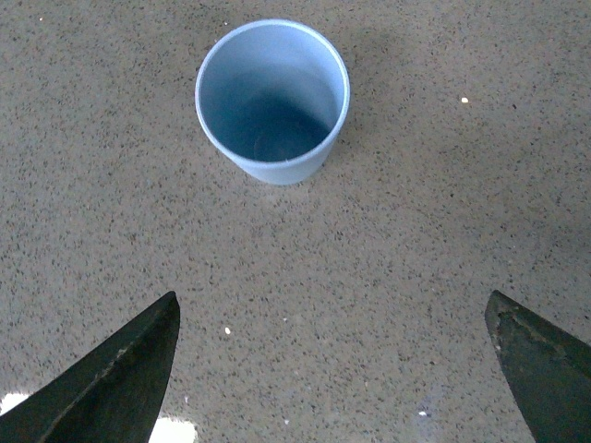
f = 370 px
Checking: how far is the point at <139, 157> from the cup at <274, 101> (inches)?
4.7 inches
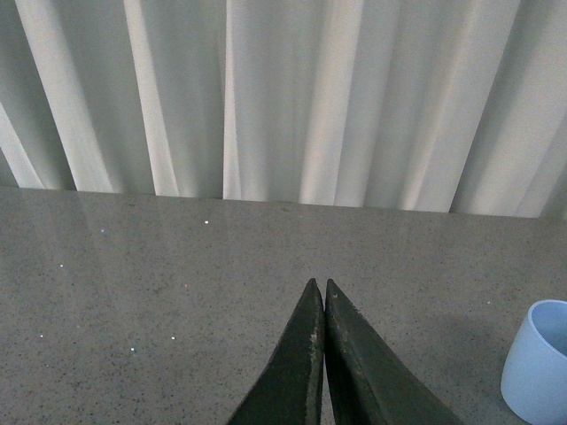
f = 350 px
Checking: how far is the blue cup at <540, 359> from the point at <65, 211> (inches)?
28.4 inches
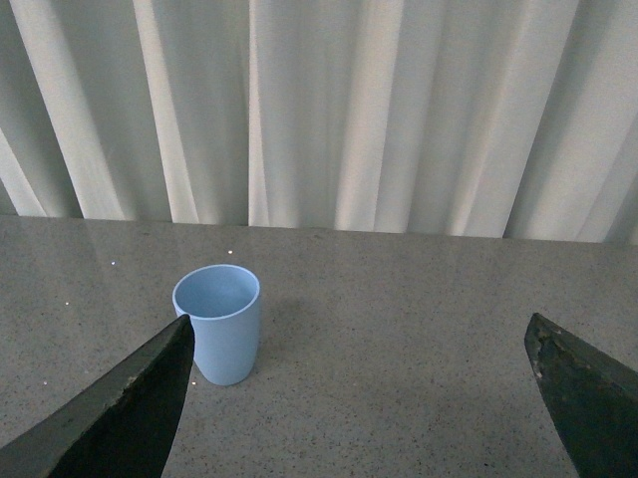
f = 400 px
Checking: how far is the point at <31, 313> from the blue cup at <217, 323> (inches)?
12.2 inches
